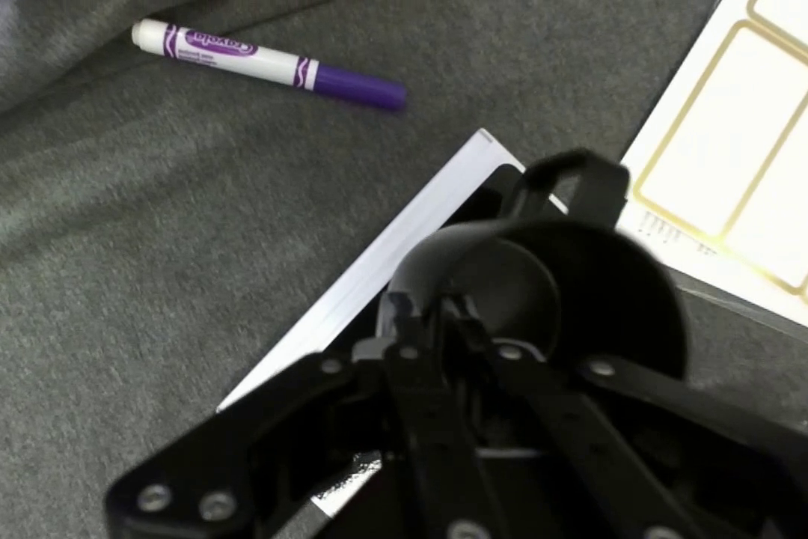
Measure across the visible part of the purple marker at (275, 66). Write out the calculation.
True size: about 14.1 cm
Edges: (132, 31), (405, 98)
Apparent size = sqrt((405 - 132)^2 + (98 - 31)^2) = 281 px
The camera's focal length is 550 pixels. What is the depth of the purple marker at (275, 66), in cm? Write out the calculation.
Depth = focal length * true size / apparent size = 550 * 14.1 / 281 = 27.6 cm
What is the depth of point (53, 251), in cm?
29.2
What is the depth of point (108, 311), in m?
0.29
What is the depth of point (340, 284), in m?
0.28
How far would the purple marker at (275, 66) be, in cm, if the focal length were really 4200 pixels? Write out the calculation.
Depth = focal length * true size / apparent size = 4200 * 14.1 / 281 = 210.7 cm
